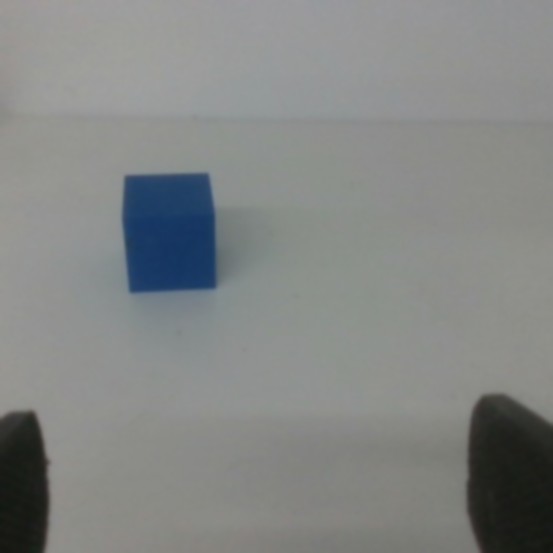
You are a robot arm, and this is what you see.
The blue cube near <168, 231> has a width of 5 cm.
